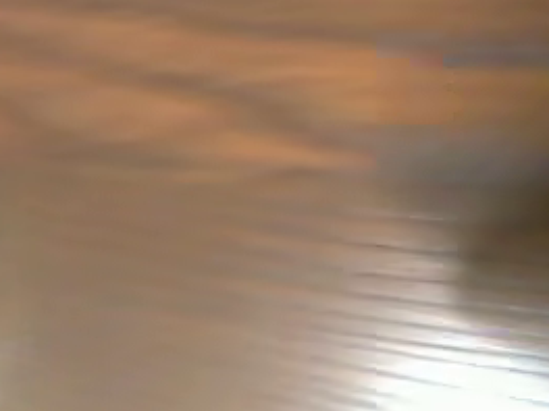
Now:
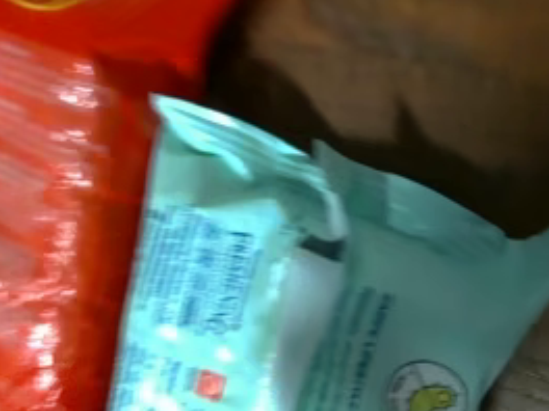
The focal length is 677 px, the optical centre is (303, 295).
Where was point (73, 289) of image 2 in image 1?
out of view
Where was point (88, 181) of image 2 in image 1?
out of view
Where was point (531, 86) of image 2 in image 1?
out of view
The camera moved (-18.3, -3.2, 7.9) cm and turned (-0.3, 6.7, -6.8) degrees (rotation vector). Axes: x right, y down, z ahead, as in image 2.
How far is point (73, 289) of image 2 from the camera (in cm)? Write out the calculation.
Match in image 1: out of view, so can't triangulate
Estimated depth ≈ 13.5 cm
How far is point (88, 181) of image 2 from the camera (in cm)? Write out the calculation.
Match in image 1: out of view, so can't triangulate
Estimated depth ≈ 12.9 cm
